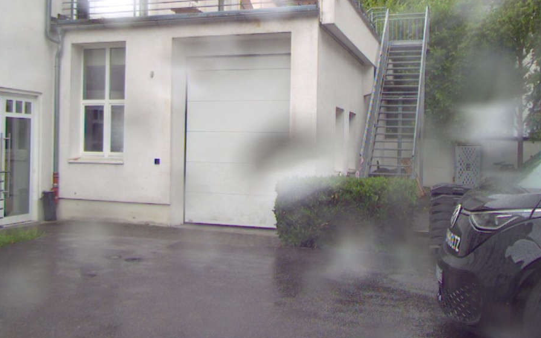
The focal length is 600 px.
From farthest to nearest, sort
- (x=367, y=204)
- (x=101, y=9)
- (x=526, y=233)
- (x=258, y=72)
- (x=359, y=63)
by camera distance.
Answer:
1. (x=359, y=63)
2. (x=101, y=9)
3. (x=258, y=72)
4. (x=367, y=204)
5. (x=526, y=233)

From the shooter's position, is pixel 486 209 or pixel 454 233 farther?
pixel 454 233

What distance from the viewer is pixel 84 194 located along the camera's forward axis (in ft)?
40.4

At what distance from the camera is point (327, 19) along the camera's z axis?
10.8m

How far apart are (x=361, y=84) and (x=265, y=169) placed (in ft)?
18.3

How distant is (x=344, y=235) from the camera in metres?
8.79

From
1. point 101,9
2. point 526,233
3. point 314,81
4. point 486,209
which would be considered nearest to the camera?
point 526,233

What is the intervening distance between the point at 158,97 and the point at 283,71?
2.55 m

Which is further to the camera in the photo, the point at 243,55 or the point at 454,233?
the point at 243,55

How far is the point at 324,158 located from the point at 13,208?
21.8ft

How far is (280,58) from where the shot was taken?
11730mm

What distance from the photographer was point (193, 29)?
11470mm

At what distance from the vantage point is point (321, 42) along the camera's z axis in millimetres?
11418

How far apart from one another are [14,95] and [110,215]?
3.01 m

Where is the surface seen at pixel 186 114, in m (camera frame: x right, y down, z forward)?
(-1.78, -1.10, 12.36)

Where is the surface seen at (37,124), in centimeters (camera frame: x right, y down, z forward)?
(-488, -90, 1223)

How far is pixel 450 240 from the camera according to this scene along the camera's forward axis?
4.91 meters

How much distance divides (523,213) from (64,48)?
1049 cm

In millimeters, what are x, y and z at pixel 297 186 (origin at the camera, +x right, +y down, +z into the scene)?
(392, 252, 8970)

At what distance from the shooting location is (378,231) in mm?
8728

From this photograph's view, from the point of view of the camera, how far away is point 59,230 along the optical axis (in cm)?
1250

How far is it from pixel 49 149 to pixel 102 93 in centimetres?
162

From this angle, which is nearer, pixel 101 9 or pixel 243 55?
pixel 243 55
